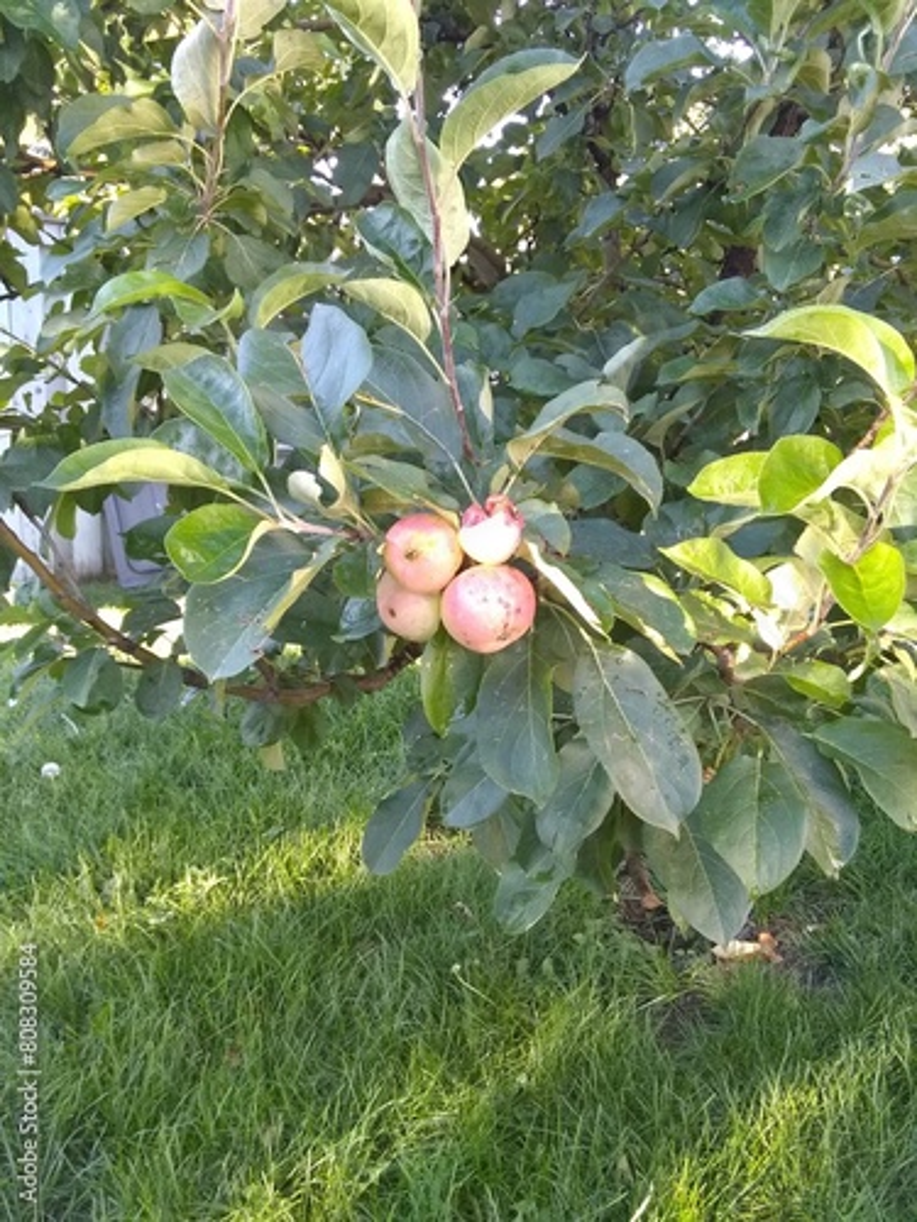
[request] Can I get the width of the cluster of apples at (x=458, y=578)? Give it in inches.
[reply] ~2.8 in
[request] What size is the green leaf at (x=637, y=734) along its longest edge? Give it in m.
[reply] ~0.096 m
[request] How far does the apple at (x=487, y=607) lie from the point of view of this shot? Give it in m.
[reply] ~0.835 m
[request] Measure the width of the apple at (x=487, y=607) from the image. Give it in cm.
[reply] ~4.4 cm
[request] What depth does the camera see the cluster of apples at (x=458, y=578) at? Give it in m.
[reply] ~0.847 m
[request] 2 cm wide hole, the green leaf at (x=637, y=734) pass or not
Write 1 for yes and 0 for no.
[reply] 0
